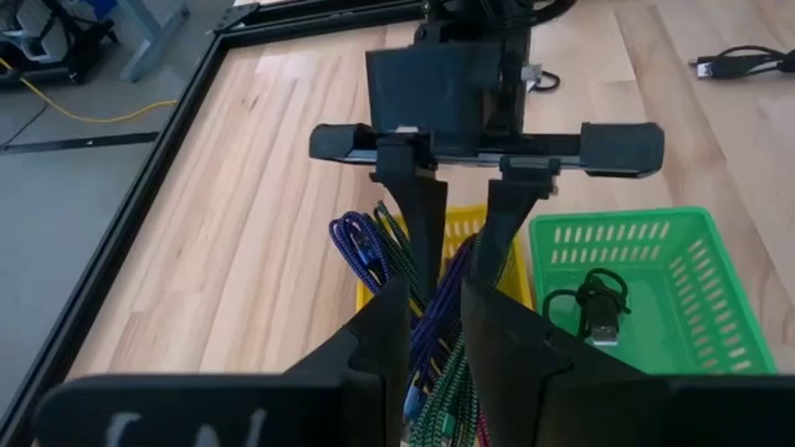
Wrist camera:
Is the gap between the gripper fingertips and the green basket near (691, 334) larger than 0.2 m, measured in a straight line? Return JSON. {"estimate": true}
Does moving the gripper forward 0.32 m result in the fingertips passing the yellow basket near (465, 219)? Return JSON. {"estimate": true}
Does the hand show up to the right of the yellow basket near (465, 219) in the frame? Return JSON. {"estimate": false}
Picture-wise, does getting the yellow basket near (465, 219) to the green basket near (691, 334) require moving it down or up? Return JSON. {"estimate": "down"}
